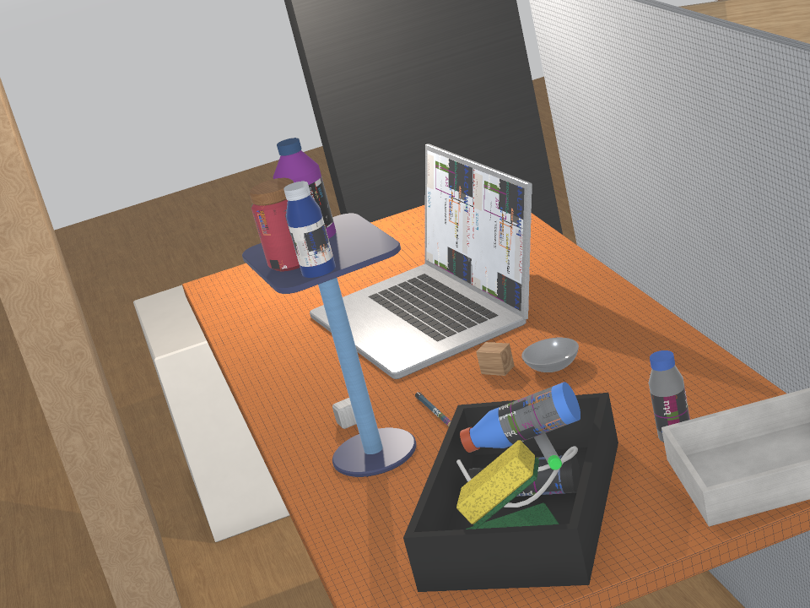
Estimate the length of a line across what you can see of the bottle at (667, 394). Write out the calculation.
Actual span ≈ 9.5 cm
Opposite edges: (660, 350), (673, 424)
Span in pixels = √((673 − 660)² + (424 − 350)²) = 75 px
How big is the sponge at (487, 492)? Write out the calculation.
Actual span ≈ 10.6 cm
Opposite edges: (462, 513), (533, 454)
Span in pixels = √((533 − 462)² + (513 − 454)²) = 92 px
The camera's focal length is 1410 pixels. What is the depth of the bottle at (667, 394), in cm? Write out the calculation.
Depth = focal length × actual span ÷ span in pixels = 1410 × 9.5 ÷ 75 = 178.6 cm
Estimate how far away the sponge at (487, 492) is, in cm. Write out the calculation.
Depth = focal length × actual span ÷ span in pixels = 1410 × 10.6 ÷ 92 = 162.5 cm
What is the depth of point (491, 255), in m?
2.273
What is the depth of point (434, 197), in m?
2.433
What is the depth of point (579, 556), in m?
1.548
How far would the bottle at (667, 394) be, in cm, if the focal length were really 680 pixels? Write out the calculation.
Depth = focal length × actual span ÷ span in pixels = 680 × 9.5 ÷ 75 = 86.1 cm
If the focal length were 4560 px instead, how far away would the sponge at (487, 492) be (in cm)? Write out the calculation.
Depth = focal length × actual span ÷ span in pixels = 4560 × 10.6 ÷ 92 = 525.4 cm
